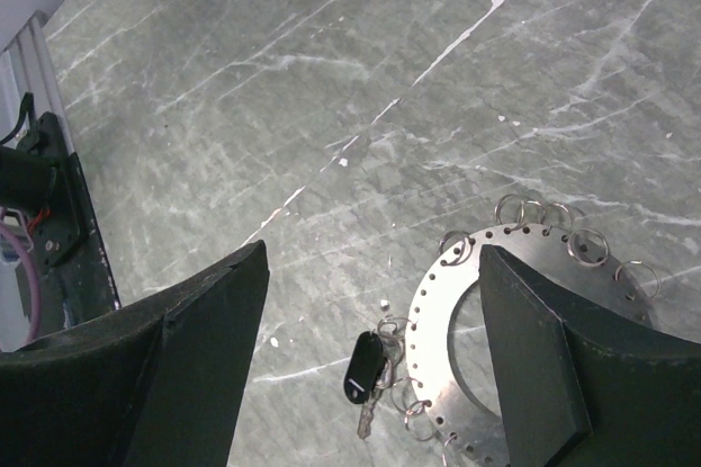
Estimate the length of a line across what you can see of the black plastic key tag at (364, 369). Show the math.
True size ≈ 4.6 cm
Opposite edges: (354, 402), (376, 334)
Size in pixels = √((376 − 354)² + (402 − 334)²) = 71 px
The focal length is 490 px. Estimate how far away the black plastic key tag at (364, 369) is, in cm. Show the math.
Distance from the camera = focal length × true size / size in pixels = 490 × 4.6 / 71 = 31.7 cm
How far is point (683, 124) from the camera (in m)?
0.27
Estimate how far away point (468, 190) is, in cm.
31.8
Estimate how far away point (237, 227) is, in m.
0.40
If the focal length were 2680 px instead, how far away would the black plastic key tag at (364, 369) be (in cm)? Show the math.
Distance from the camera = focal length × true size / size in pixels = 2680 × 4.6 / 71 = 173.6 cm
